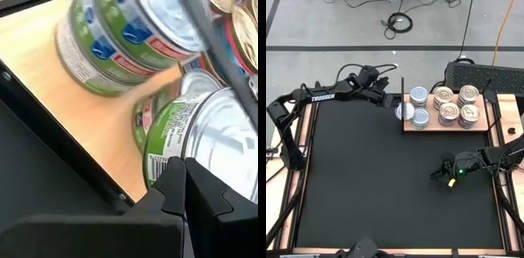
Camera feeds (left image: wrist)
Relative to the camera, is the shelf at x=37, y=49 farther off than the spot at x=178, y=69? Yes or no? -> No.
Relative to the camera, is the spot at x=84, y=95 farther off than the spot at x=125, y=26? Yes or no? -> Yes.
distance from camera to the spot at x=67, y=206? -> Approx. 21.7cm.
